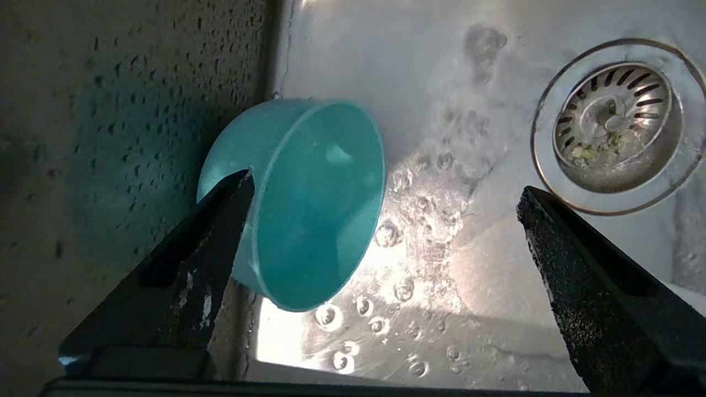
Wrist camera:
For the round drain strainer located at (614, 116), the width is 7.4 cm.
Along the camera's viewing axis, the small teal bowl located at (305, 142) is 23.1 cm out.
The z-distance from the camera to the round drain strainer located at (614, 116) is 24.9 cm.
